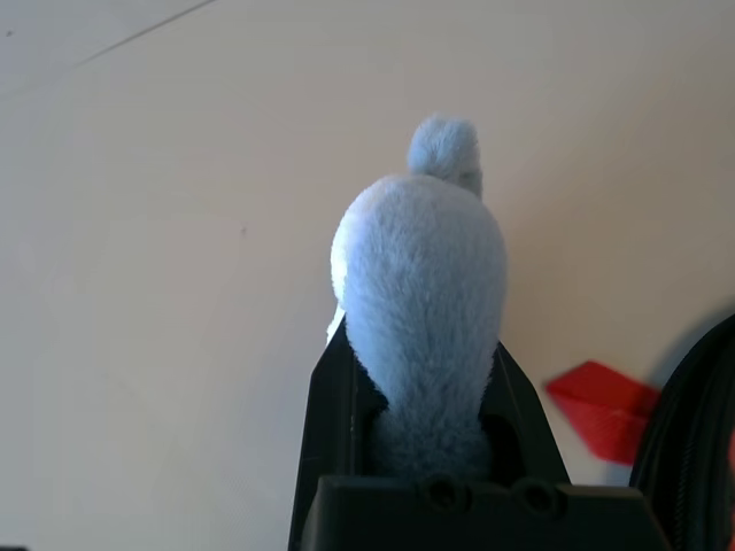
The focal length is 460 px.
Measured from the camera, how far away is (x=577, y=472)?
5.55 inches

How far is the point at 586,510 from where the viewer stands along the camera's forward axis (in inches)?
2.31

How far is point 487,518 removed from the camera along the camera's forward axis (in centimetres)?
5.7

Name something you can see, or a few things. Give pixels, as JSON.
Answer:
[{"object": "fluffy grey-blue charm", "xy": [418, 264]}]
